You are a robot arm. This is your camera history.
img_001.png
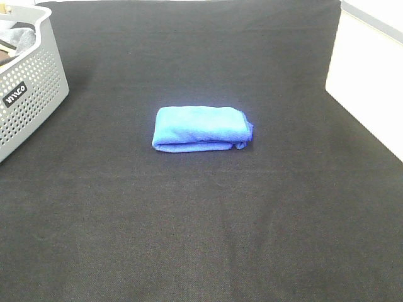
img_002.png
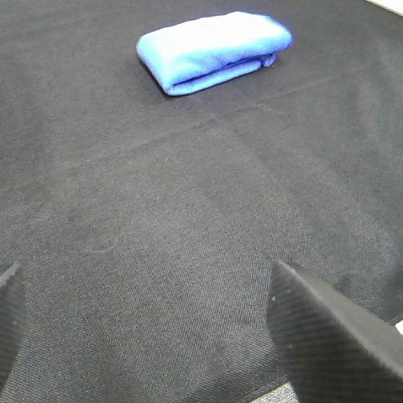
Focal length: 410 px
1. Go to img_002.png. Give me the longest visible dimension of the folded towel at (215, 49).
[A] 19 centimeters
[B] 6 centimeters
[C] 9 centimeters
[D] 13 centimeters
A
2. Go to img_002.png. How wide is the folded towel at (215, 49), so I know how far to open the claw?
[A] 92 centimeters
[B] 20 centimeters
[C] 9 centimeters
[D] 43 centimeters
C
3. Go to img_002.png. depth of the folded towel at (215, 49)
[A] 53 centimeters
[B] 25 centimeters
A
